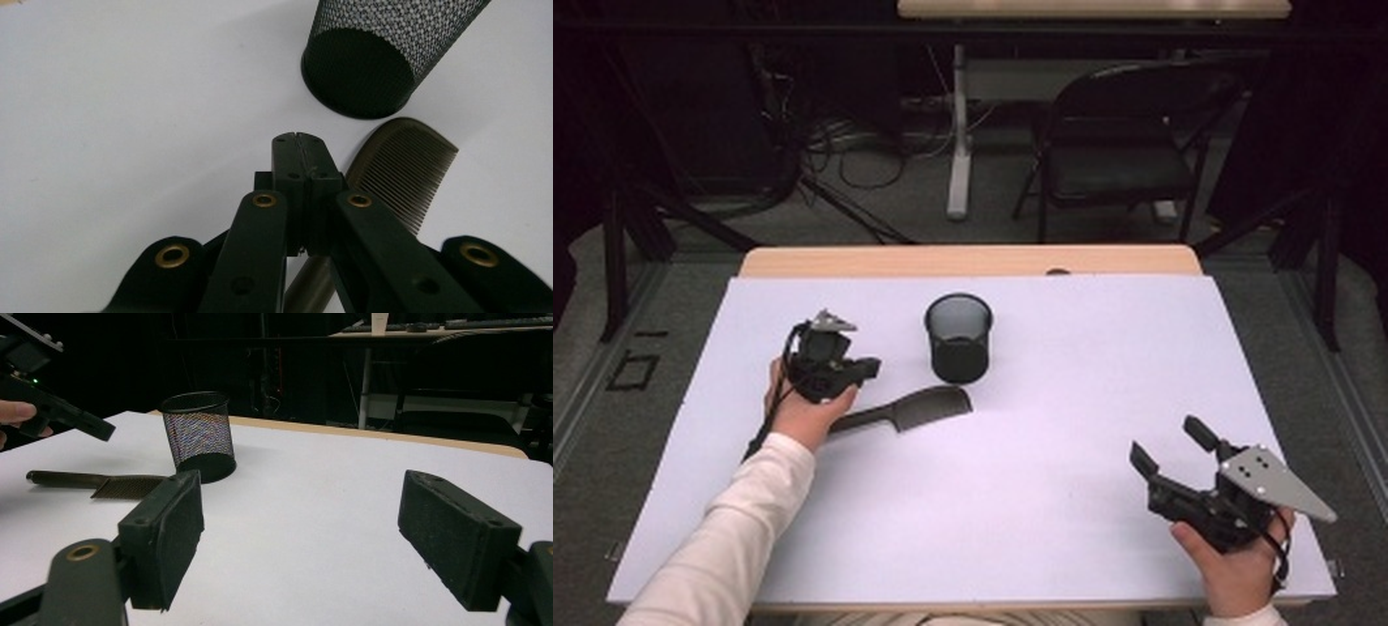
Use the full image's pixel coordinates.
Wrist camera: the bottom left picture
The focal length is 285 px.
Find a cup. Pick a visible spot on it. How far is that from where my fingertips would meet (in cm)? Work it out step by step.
Where the fingertips would meet: at (298, 485), depth ≈ 11.2 cm
Cup: at (199, 436), depth ≈ 33.4 cm
Ahead = object depth - fingertip depth = 33.4 - 11.2 = 22.2 cm
Right of the fingertips ≈ -9.8 cm
Down from the fingertips ≈ -4.5 cm
Straight-line distance = √(ahead² + right² + down²) = √(22.2² + (-9.8)² + (-4.5)²) = 24.7 cm
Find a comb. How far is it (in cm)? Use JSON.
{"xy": [97, 484], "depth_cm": 36.1}
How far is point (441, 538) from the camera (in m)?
0.08
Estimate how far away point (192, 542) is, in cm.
9.1
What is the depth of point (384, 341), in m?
1.02
